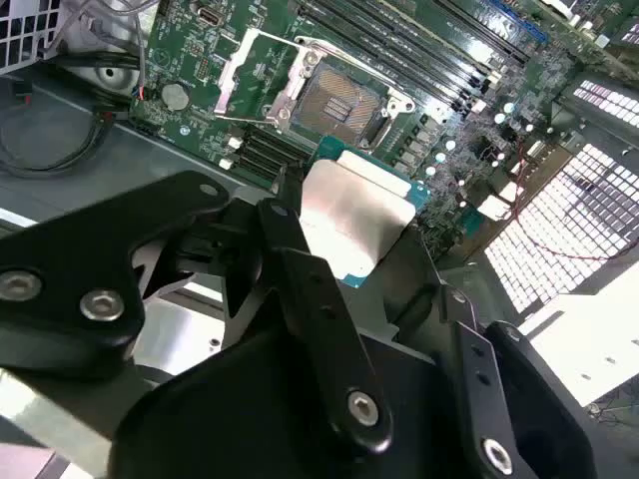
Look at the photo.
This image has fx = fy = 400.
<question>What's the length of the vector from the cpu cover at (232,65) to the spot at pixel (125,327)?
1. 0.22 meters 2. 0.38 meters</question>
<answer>1</answer>
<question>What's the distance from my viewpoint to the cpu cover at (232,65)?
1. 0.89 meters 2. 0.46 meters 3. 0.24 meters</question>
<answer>3</answer>
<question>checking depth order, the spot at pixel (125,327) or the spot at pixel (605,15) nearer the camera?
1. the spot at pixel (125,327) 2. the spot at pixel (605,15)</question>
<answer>1</answer>
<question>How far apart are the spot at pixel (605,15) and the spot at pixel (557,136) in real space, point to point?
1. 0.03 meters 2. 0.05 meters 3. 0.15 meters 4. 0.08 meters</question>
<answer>4</answer>
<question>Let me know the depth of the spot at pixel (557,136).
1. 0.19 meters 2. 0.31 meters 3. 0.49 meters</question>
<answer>2</answer>
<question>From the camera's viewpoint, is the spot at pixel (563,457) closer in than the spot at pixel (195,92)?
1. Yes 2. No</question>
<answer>1</answer>
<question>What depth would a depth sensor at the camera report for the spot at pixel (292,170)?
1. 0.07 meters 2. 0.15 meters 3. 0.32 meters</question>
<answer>2</answer>
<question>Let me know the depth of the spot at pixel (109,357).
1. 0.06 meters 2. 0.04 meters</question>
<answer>1</answer>
